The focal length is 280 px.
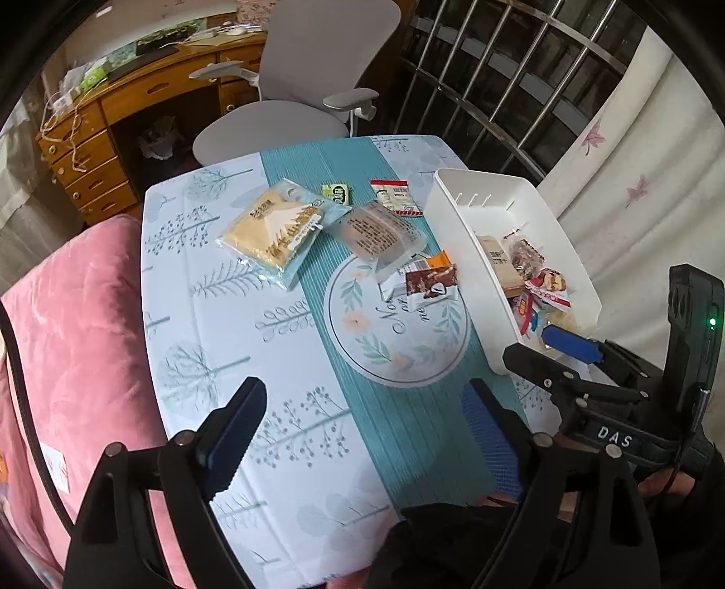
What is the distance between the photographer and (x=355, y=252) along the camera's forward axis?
355 millimetres

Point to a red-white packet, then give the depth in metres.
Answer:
(397, 196), 0.439 metres

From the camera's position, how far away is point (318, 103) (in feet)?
2.68

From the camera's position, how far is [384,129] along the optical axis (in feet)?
3.29

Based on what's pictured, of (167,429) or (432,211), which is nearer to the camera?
(167,429)

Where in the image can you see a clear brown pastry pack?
[379, 236]

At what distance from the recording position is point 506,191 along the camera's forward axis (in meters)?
0.47

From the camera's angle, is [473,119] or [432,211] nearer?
[432,211]

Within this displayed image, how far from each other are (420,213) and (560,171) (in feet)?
0.94

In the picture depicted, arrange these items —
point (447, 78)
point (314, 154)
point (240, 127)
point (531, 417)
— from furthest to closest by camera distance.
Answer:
point (240, 127) > point (447, 78) > point (314, 154) > point (531, 417)

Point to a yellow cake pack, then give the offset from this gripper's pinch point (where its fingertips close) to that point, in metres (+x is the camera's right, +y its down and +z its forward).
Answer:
[272, 234], offset (-0.116, -0.131, 0.215)

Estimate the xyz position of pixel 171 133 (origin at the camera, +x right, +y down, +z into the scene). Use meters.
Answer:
(-1.024, -0.940, 1.029)

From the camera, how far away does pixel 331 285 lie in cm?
36.6

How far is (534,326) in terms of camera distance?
391 mm

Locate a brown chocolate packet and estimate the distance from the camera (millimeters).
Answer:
(431,281), 365 millimeters

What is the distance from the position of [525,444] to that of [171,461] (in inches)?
4.21

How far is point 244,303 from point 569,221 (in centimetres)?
59.3

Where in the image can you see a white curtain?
[657, 159]

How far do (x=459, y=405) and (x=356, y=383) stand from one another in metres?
0.14

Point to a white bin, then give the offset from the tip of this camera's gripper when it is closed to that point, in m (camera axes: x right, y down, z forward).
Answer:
(458, 218), offset (0.134, -0.157, 0.223)

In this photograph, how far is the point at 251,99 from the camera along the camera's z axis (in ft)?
2.87

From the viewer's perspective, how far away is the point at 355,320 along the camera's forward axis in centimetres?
35.3

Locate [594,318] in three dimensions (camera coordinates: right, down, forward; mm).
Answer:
(417, 20, 367)
